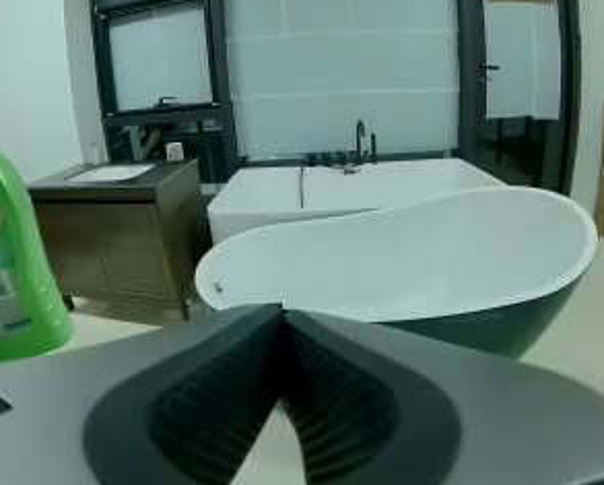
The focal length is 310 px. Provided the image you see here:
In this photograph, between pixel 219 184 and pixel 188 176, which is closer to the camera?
pixel 188 176

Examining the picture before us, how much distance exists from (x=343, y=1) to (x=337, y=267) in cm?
151.3

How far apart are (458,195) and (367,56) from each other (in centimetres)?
105.4

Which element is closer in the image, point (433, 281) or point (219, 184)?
point (433, 281)

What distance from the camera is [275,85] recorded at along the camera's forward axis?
5.641 feet

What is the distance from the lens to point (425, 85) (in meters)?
1.691

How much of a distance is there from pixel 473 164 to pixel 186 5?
2.129 metres

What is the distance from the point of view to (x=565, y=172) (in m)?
1.865

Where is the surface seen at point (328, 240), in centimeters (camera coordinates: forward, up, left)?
(123.2, 0.6, -10.5)

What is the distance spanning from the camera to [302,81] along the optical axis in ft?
5.583

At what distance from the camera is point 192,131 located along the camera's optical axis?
185.2 cm

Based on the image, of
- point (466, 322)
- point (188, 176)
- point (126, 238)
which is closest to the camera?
point (466, 322)

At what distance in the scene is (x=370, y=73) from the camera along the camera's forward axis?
1.666 m

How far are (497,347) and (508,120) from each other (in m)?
1.709

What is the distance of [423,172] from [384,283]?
806 millimetres

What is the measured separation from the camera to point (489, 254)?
1128 mm

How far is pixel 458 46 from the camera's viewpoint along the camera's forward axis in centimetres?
155.3

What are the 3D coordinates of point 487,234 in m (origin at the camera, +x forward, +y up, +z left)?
(1.126, 0.004, -0.716)

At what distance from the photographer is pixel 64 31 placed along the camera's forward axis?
128.9 centimetres

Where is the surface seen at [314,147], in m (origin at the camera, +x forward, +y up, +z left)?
(1.900, 0.595, -0.081)

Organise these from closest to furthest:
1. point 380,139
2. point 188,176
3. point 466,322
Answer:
point 466,322 → point 188,176 → point 380,139

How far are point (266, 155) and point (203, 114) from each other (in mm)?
490

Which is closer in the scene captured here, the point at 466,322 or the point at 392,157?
the point at 466,322
